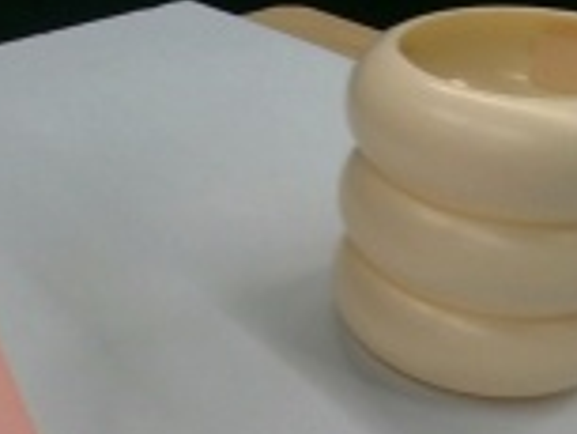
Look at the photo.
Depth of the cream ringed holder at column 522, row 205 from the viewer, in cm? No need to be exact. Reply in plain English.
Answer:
23 cm, roughly.
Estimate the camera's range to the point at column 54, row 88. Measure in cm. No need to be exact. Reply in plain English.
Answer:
Close to 49 cm.
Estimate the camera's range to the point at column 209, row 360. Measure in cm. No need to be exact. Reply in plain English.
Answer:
28 cm or so.
